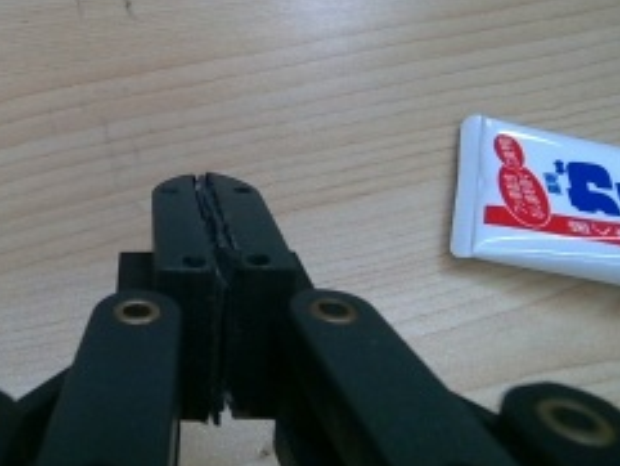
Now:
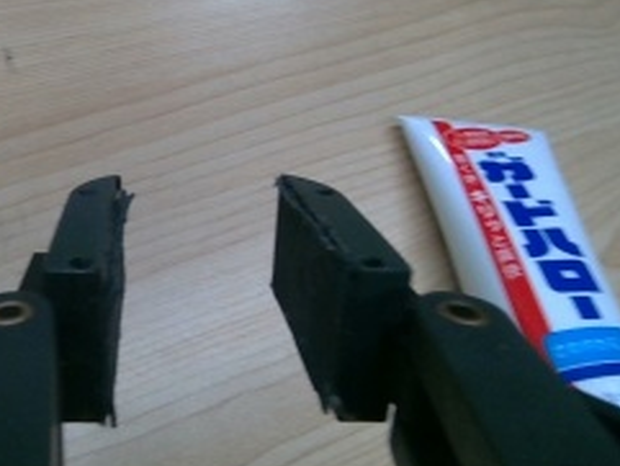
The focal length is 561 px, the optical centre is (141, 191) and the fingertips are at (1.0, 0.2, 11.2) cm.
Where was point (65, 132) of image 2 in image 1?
[182, 75]
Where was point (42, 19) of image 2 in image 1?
out of view
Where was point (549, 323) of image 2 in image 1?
out of view
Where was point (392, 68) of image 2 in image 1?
[535, 40]
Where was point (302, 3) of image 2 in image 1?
out of view
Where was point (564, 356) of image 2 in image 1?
out of view
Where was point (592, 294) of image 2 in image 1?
out of view
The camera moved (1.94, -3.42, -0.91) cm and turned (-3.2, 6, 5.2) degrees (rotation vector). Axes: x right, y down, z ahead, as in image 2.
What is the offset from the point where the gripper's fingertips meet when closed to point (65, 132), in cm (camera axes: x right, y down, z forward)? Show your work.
Match in image 1: (182, 75)
Lens distortion: small
Corrected for the turn = (182, 75) rotated by (3.2, -6, -5.2) degrees = (111, 41)
Shift in y = 41 - 132 = -91 px
Pixels from centre = 41 - 191 = -150 px
Depth = (focal length * move down - pixels from centre * move ahead) / shift = (561 * (-3.42) - (-150) * (-0.91)) / (-91) = (-1918.62 - 136.5) / (-91) = -2055.12 / (-91) = 22.6 cm
Right of the camera = (x - centre x) * depth / focal length = (65 - 141) * 22.6 / 561 = -3.1 cm
Down from the camera = (y - centre y) * depth / focal length = (132 - 191) * 22.6 / 561 = -2.4 cm
From the fingertips = (right, down, depth) - fingertips = (-3.1, -2.4, 22.6) - (1.0, 0.2, 11.2) = (-4.1, -2.6, 11.4) cm
Between the fingers? no
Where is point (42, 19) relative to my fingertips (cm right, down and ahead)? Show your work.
Match in image 1: out of view, so can't triangulate
Estimated depth ≈ 25.9 cm
Right of the camera = (x - centre x) * depth / focal length = (42 - 141) * 25.9 / 561 = -4.6 cm
Down from the camera = (y - centre y) * depth / focal length = (19 - 191) * 25.9 / 561 = -7.9 cm
From the fingertips = (right, down, depth) - fingertips = (-4.6, -7.9, 25.9) - (1.0, 0.2, 11.2) = (-5.6, -8.1, 14.7) cm
Between the fingers? no
